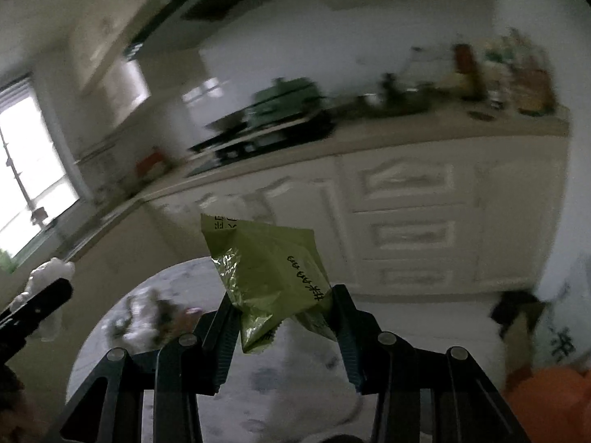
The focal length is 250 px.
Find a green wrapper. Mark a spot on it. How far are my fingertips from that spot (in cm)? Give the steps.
Where the fingertips would meet: pixel (286, 295), depth ~ 12.9 cm
Green wrapper: pixel (273, 274), depth ~ 10.3 cm
Ahead = object depth - fingertip depth = 10.3 - 12.9 = -2.6 cm
Right of the fingertips ~ -0.6 cm
Down from the fingertips ~ -1.6 cm
Straight-line distance = sqrt(ahead**2 + right**2 + down**2) = sqrt((-2.6)**2 + (-0.6)**2 + (-1.6)**2) = 3.1 cm
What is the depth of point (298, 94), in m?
0.836
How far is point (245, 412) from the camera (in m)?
0.245
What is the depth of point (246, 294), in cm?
10.1
